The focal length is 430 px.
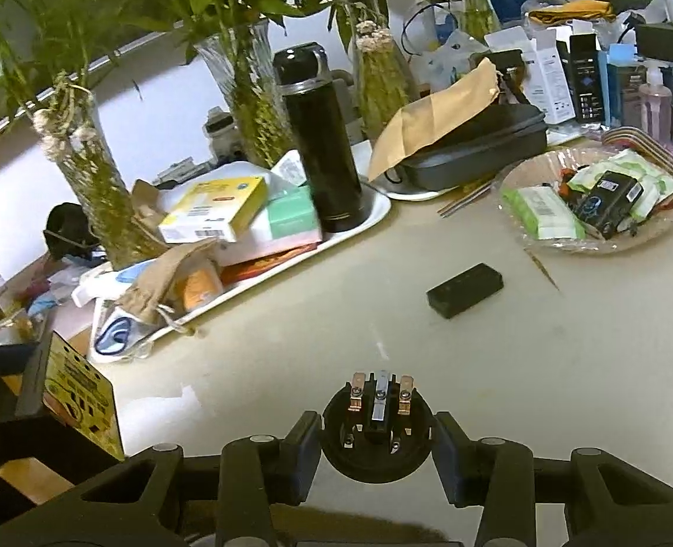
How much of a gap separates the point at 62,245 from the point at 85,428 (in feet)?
2.54

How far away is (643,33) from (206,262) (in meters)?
0.79

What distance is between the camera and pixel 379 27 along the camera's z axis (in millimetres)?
505

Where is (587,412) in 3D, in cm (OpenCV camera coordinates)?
(17.5, 9.5, 26.2)

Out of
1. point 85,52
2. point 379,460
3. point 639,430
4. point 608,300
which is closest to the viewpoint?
point 379,460

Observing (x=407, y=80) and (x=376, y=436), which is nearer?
(x=376, y=436)

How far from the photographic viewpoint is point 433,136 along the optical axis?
0.50 metres

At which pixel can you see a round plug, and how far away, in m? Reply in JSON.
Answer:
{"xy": [377, 438], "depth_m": 0.131}

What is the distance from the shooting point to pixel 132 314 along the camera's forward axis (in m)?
0.46

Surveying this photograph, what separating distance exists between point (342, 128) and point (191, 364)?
32.1 centimetres

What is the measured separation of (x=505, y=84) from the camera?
676 millimetres

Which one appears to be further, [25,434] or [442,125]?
[442,125]

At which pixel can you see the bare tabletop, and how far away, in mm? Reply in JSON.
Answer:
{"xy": [619, 356], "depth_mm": 289}

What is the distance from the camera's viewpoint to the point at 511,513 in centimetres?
6.0

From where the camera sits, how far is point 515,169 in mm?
520

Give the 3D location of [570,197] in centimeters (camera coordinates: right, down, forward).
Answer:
(27.6, -9.6, 46.7)

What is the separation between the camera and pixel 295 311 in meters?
0.46

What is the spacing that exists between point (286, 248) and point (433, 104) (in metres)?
0.27

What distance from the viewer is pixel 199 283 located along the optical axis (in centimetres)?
48.2
